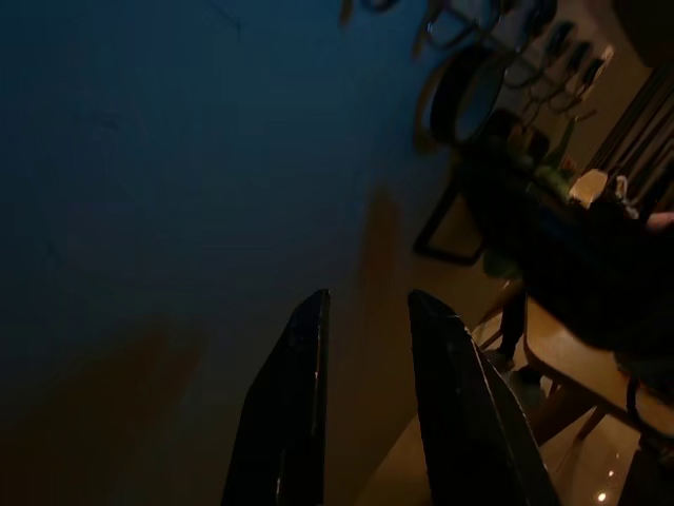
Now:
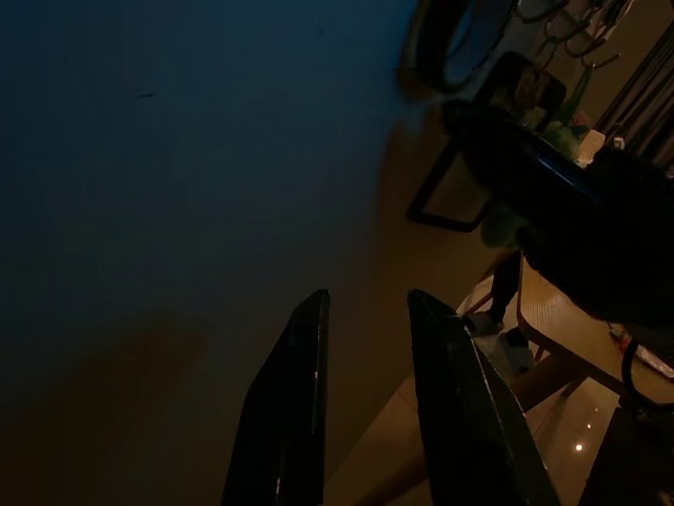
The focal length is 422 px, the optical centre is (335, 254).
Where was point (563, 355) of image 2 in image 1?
[572, 387]
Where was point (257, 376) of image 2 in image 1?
on the gripper
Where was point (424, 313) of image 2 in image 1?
on the gripper
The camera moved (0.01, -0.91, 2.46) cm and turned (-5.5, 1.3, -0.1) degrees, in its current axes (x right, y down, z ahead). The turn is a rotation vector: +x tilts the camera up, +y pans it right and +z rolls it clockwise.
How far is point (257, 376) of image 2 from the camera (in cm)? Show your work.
Same point in image 1: it moves with the camera, so can't triangulate
Estimated depth: about 7.9 cm
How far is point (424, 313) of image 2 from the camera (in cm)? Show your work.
Same point in image 1: it moves with the camera, so can't triangulate
Estimated depth: about 9.4 cm
